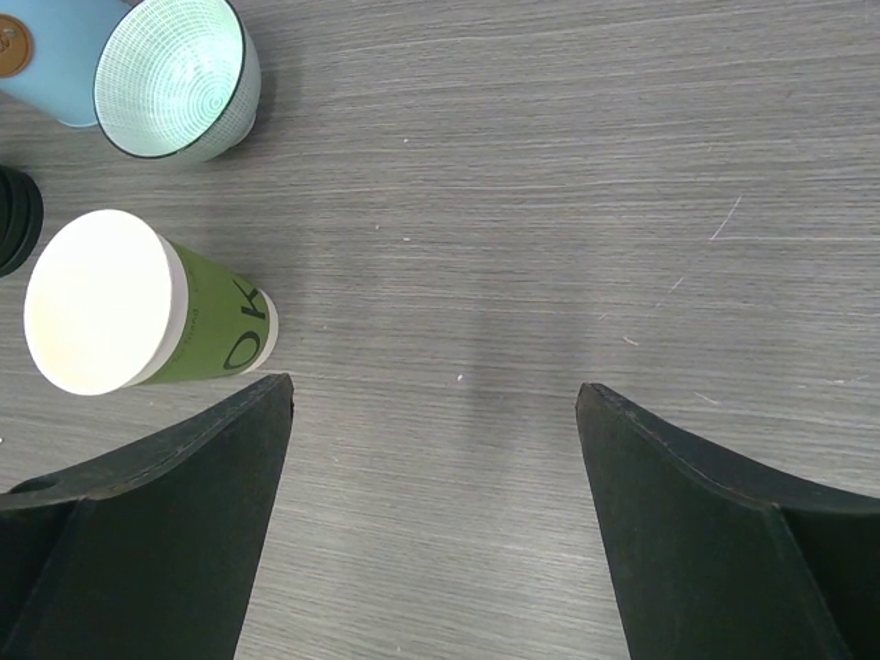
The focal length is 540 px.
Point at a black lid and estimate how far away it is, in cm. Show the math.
Location: (14, 217)
Edges: (21, 264), (22, 172)
Size in pixels = sqrt((22 - 21)^2 + (264 - 172)^2) = 92 px
True size ≈ 7.2 cm
Depth = focal length * true size / size in pixels = 540 * 7.2 / 92 = 42.3 cm
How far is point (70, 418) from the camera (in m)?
0.387
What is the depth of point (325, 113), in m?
0.357
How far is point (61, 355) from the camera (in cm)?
25.3
